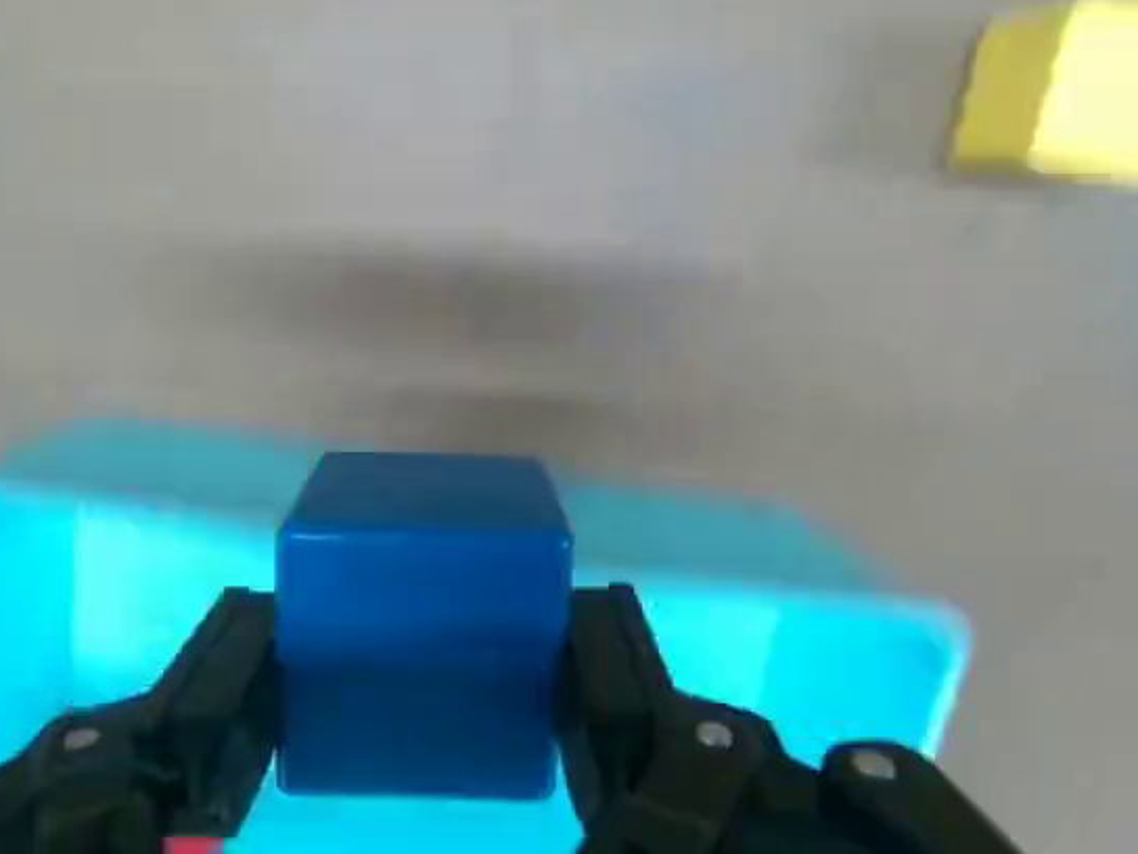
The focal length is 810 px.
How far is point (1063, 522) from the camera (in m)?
0.34
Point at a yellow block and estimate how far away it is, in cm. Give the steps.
Location: (1053, 101)
Edge pixels: (1048, 7), (1048, 174)
Size in pixels = 174 - 7 = 167 px
True size ~ 5.3 cm
Depth = focal length * true size / size in pixels = 810 * 5.3 / 167 = 25.7 cm
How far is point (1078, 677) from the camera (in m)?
0.35
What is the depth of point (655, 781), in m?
0.09
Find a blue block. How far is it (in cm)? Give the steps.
Location: (421, 566)
Edge pixels: (277, 621), (563, 628)
Size in pixels = sqrt((563 - 277)**2 + (628 - 621)**2) = 286 px
True size ~ 4.3 cm
Depth = focal length * true size / size in pixels = 810 * 4.3 / 286 = 12.2 cm
